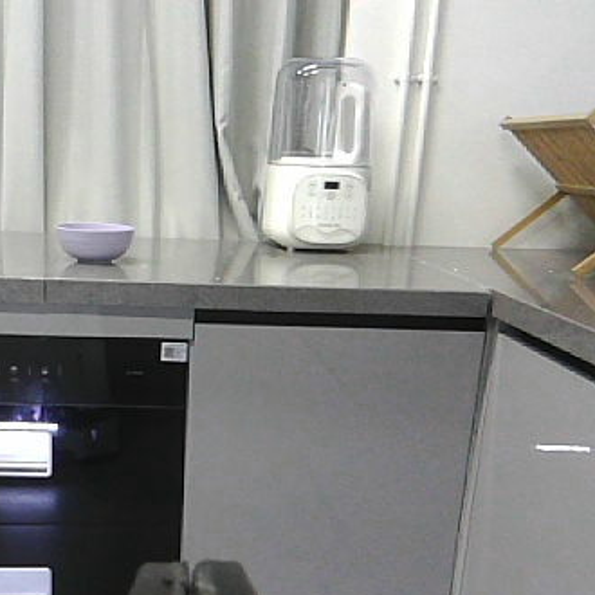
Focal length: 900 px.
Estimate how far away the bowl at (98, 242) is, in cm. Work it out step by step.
Real size ≈ 11.5 cm
Edges: (60, 242), (130, 242)
Size in pixels = 130 − 60 = 70 px
Distance from the camera = focal length × real size / size in pixels = 900 × 11.5 / 70 = 147.9 cm
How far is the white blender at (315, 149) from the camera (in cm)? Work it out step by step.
Real size ≈ 36.5 cm
Edges: (313, 248), (317, 59)
Size in pixels = √((317 − 313)² + (248 − 59)²) = 189 px
Distance from the camera = focal length × real size / size in pixels = 900 × 36.5 / 189 = 173.8 cm
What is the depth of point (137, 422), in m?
1.421
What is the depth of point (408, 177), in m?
1.937
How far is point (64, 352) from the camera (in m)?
1.378
